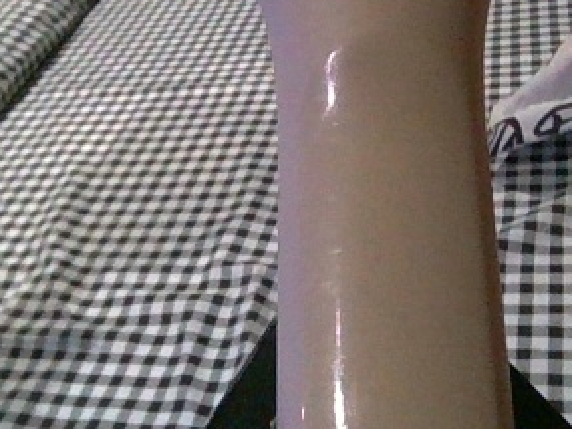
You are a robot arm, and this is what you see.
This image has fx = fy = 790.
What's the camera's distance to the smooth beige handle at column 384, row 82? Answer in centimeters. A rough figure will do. 8 cm
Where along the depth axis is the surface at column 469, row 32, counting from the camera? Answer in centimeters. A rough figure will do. 9 cm
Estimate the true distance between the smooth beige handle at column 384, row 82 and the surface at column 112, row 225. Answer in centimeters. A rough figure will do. 74 cm
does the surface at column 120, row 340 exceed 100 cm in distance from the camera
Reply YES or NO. NO
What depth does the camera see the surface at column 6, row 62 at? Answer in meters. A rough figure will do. 1.06 m
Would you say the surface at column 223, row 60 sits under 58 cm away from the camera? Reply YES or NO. NO
